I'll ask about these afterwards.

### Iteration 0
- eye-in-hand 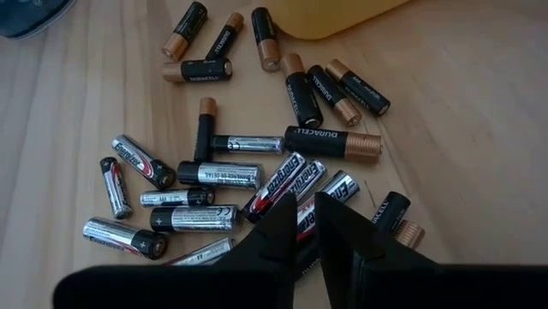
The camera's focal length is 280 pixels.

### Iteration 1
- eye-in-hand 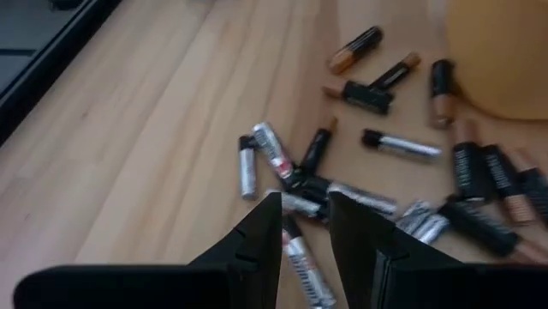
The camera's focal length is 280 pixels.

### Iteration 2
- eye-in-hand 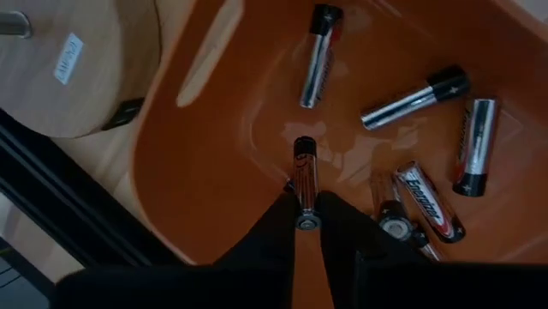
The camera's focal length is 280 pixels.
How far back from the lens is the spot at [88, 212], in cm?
Roughly 22.7 centimeters.
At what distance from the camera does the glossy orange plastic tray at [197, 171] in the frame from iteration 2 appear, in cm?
Roughly 14.0 centimeters.
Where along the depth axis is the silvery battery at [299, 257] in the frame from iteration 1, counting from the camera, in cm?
Roughly 13.7 centimeters.
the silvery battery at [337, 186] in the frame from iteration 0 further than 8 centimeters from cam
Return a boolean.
True
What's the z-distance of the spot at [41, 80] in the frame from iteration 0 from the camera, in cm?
Roughly 25.0 centimeters.
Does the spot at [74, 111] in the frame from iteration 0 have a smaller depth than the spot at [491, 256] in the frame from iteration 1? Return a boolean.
False
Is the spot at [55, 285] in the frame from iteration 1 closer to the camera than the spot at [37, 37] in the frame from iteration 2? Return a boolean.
True
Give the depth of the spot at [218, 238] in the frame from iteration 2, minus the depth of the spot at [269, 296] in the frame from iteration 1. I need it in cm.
5.9 centimeters.
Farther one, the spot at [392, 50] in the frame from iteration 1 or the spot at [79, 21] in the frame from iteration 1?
The spot at [79, 21] in the frame from iteration 1.
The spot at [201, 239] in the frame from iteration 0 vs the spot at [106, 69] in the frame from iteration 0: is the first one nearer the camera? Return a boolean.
True
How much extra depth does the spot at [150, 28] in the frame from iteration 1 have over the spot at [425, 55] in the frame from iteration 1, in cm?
Roughly 8.8 centimeters.
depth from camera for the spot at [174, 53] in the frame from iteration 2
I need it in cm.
Roughly 8.9 centimeters.
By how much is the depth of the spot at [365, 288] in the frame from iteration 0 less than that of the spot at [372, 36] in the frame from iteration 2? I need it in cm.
7.8 centimeters.
